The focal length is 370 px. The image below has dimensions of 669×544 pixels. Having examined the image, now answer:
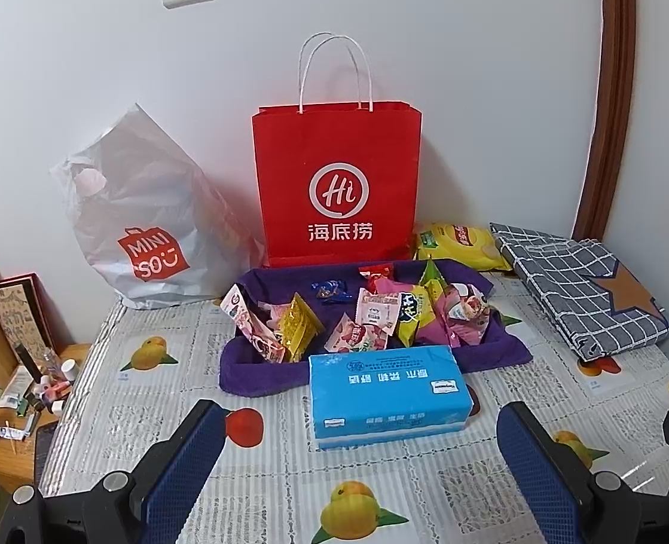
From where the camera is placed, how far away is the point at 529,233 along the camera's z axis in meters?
0.688

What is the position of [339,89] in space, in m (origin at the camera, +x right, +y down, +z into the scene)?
(0.004, -0.302, 0.556)

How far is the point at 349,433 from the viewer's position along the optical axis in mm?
324

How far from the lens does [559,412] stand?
353 mm

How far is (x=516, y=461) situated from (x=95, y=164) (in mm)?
473

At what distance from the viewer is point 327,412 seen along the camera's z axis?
317 mm

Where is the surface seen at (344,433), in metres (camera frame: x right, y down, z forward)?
(0.008, 0.151, 0.323)

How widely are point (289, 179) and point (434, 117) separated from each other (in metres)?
0.291

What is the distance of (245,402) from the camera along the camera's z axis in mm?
394

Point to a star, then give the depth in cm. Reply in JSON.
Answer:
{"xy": [631, 292], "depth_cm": 50.8}

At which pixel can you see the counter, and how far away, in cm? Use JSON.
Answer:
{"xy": [367, 541], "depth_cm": 25.3}

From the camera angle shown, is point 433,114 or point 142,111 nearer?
point 142,111

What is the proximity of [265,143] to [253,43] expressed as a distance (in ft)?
0.663

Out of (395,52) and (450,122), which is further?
(450,122)

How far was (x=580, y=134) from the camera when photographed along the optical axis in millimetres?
613

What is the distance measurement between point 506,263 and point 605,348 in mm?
244

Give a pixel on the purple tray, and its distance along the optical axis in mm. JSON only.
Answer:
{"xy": [254, 376], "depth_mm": 392}

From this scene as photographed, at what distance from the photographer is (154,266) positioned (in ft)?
1.641

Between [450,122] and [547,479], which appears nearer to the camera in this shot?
[547,479]

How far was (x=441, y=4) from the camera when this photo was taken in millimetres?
484
